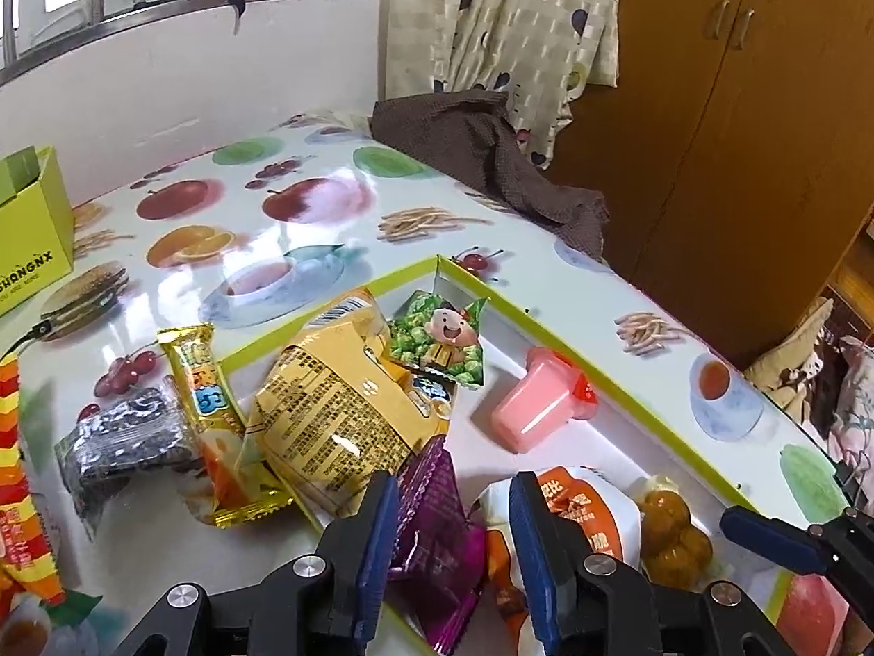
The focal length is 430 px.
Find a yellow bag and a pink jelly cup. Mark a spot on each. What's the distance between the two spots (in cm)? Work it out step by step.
Yellow bag: at (335, 411), depth ≈ 14.5 cm
Pink jelly cup: at (533, 414), depth ≈ 19.3 cm
Gap across the image ≈ 7.8 cm
Depth gap = 19.3 - 14.5 = 4.8 cm
Distance = sqrt(gap across the image^2 + depth gap^2) = sqrt(7.8^2 + 4.8^2) = 9.2 cm
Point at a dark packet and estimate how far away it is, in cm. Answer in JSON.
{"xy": [123, 445], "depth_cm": 15.5}
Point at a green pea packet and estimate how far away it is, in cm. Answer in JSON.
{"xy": [442, 338], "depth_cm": 20.1}
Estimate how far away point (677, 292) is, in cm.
87.0
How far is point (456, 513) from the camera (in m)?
0.141
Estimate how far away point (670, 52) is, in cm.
58.4
